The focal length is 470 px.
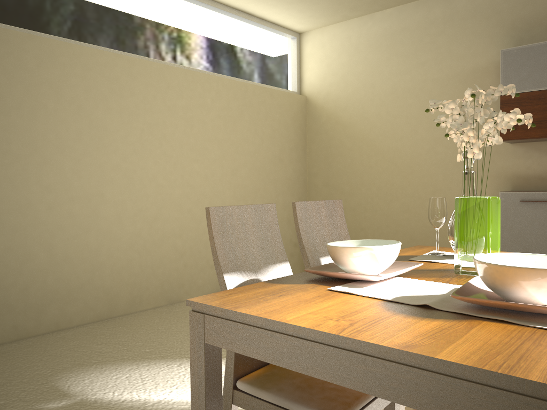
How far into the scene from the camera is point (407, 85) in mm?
5017

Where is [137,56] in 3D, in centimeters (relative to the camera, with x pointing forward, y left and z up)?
(420, 121, 131)

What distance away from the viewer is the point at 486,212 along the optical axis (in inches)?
57.4

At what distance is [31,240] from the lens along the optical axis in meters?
3.45

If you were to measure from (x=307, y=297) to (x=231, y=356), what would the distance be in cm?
42

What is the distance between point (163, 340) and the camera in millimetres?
3363

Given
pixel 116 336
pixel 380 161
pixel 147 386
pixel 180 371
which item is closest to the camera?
pixel 147 386

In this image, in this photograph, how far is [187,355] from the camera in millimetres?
3056

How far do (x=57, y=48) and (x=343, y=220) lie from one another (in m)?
2.68

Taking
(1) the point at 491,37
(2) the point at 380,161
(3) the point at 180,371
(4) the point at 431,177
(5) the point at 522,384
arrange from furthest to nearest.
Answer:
1. (2) the point at 380,161
2. (4) the point at 431,177
3. (1) the point at 491,37
4. (3) the point at 180,371
5. (5) the point at 522,384

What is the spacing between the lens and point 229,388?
59.3 inches

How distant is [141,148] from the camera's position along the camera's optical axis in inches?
163

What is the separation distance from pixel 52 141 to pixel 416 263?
300 centimetres

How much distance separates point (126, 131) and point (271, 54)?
7.49 ft

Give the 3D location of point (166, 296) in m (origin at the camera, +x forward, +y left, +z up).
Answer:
(4.36, 0.98, -0.84)

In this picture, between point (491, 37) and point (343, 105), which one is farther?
point (343, 105)

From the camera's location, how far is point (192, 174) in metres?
4.56

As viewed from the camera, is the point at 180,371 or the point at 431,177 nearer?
the point at 180,371

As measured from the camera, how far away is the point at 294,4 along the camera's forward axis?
196 inches

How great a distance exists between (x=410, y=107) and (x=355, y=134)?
71 centimetres

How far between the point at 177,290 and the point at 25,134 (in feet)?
6.18

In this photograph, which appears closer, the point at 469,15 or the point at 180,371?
the point at 180,371

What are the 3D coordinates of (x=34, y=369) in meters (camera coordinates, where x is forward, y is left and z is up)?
(2.84, 1.43, -0.99)
